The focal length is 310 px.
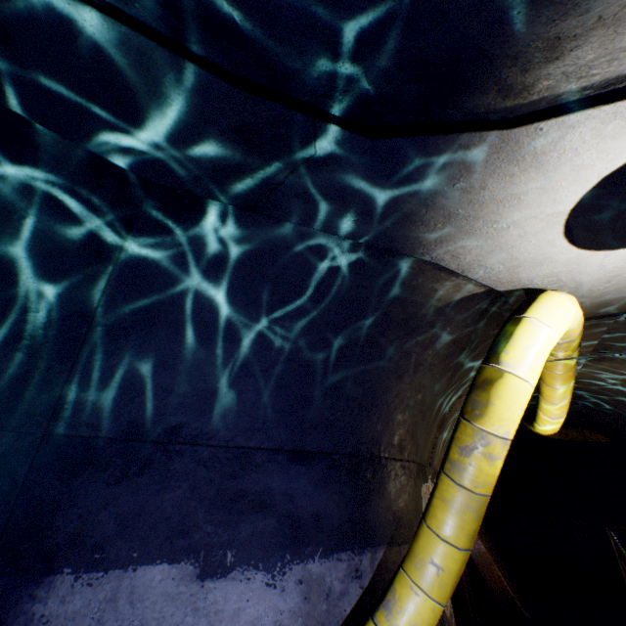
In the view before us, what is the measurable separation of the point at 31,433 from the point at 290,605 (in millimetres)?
2685

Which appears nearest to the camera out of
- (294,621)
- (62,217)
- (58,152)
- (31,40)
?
(31,40)

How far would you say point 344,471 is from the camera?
347 centimetres

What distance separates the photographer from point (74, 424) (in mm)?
2725

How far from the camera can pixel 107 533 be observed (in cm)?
258

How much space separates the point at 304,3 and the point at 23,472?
366 centimetres

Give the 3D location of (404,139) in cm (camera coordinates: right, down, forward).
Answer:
(56, -106, 190)

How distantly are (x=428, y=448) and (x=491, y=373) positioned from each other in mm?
2937

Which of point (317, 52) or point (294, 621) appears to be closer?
point (317, 52)

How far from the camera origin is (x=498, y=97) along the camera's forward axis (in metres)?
1.75

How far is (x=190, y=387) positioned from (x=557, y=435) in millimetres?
11050

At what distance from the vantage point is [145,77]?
5.41 ft

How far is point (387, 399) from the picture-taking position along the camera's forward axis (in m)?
3.82

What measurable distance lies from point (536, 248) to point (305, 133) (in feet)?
7.28

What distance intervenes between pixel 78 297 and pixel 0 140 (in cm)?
117

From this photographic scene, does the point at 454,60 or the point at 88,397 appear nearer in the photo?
the point at 454,60

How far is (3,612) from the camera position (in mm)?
2205

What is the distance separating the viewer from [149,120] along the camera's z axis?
1842mm

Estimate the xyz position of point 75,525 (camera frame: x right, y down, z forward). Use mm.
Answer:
(-1915, 1718, 2527)

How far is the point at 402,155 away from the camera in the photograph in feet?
6.54

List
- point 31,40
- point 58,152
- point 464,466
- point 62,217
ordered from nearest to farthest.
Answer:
point 31,40
point 58,152
point 62,217
point 464,466

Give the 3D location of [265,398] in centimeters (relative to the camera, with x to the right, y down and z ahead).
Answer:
(-50, 91, 332)

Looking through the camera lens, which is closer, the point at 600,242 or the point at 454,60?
the point at 454,60
